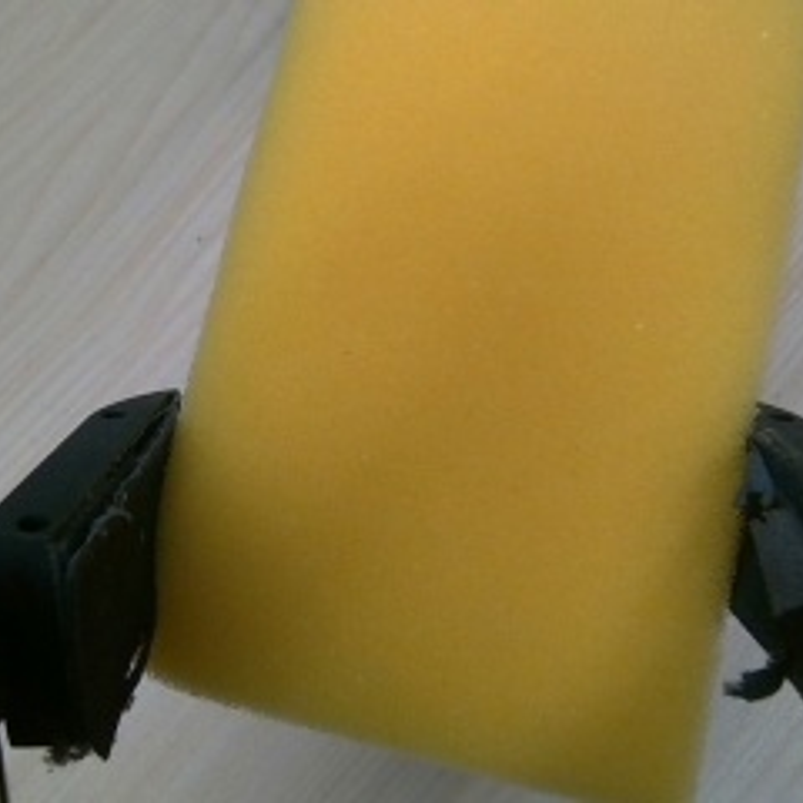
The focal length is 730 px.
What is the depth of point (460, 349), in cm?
8.3
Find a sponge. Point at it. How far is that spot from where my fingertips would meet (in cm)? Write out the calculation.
Where the fingertips would meet: pixel (436, 450), depth ≈ 11.4 cm
Sponge: pixel (446, 547), depth ≈ 8.2 cm
Ahead = object depth - fingertip depth = 8.2 - 11.4 = -3.2 cm
Right of the fingertips ≈ -0.2 cm
Down from the fingertips ≈ 0.9 cm
Straight-line distance = √(ahead² + right² + down²) = √((-3.2)² + (-0.2)² + 0.9²) = 3.3 cm
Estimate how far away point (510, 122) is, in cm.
8.5
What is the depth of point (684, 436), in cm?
8.2
